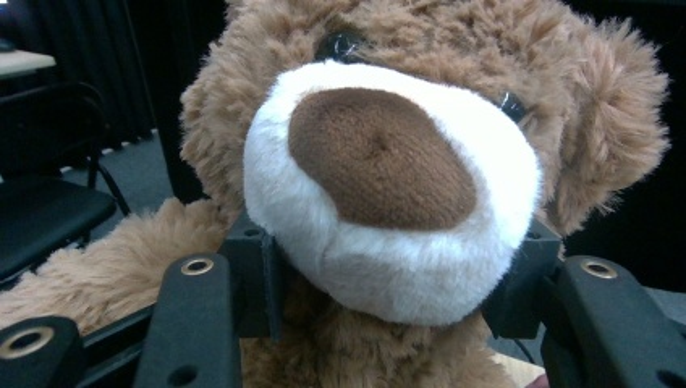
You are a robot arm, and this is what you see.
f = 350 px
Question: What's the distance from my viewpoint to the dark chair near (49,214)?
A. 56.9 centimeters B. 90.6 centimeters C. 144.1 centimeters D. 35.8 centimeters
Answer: B. 90.6 centimeters

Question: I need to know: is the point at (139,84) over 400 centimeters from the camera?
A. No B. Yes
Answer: A. No

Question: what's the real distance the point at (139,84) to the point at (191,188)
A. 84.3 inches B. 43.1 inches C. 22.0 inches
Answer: B. 43.1 inches

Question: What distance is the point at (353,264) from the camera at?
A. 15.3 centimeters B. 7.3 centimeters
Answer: B. 7.3 centimeters

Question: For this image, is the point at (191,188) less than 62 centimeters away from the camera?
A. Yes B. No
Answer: B. No

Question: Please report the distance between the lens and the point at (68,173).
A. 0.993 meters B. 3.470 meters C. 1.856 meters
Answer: C. 1.856 meters

